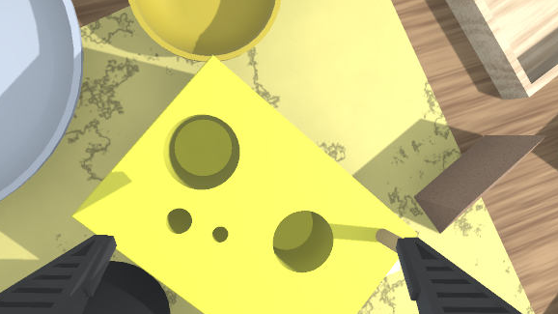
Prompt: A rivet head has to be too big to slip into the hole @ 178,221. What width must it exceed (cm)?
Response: 1 cm

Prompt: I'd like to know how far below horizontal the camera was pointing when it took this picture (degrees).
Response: 79°

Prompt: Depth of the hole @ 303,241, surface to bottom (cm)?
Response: 4 cm

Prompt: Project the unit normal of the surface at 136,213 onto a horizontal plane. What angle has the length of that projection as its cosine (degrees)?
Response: 90°

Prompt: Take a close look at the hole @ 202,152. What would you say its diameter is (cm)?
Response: 3 cm

